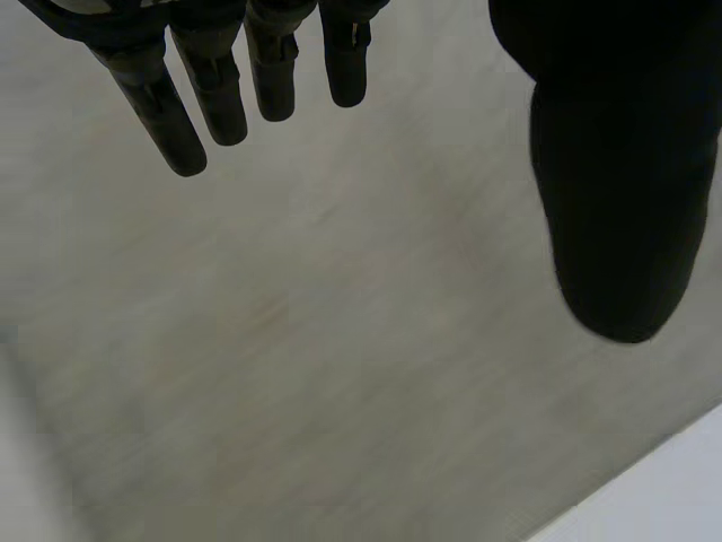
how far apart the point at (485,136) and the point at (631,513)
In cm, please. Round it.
50
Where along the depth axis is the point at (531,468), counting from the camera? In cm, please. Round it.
57
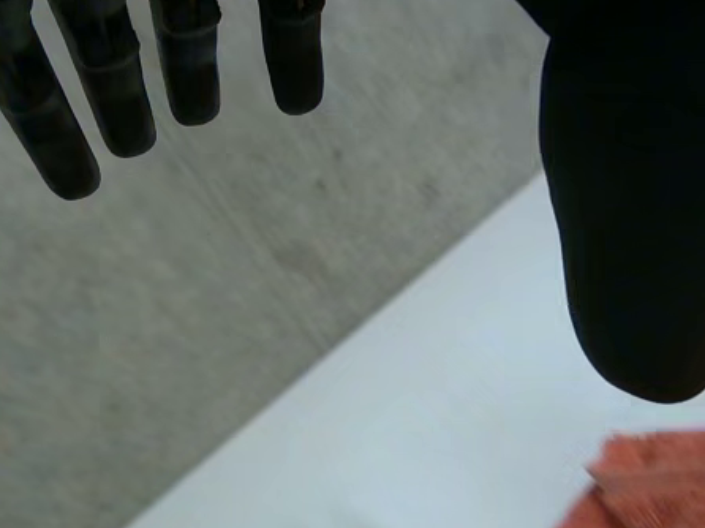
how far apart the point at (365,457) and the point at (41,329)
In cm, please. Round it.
32
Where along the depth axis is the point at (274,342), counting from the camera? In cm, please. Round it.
65
